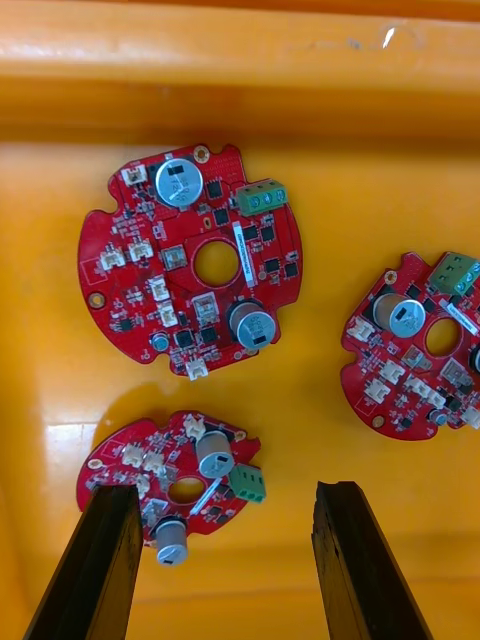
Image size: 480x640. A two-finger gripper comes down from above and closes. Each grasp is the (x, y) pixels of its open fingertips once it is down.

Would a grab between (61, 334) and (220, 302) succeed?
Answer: No

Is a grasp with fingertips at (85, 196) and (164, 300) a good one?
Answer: No

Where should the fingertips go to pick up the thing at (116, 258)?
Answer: [[64, 264], [186, 240]]

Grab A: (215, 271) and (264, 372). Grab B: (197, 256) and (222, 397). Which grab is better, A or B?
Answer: A

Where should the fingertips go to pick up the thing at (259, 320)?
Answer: [[214, 351], [281, 290]]

